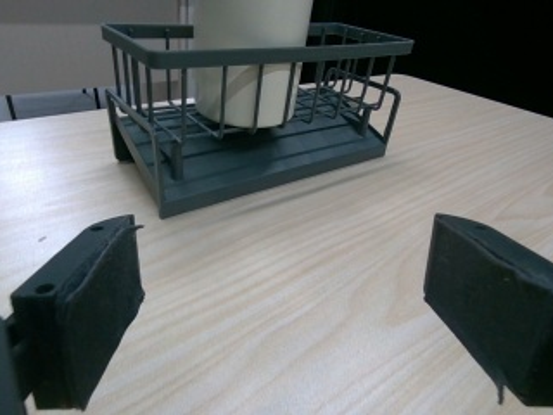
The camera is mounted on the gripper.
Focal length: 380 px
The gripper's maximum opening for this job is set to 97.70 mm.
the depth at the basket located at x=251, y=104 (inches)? About 10.0 inches
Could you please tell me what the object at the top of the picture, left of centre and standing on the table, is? It is a dark grey wire-sided rack or basket with a pale container standing in it.
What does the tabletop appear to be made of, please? Light wood or wood-effect laminate
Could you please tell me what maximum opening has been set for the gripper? The gripper's maximum opening is set to 97.70 mm.
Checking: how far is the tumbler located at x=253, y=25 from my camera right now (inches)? About 9.0 inches
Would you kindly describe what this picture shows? Between two dark gripper fingers, a dark grey rack holding a pale, cup-like container sits on a light wood-grain table.
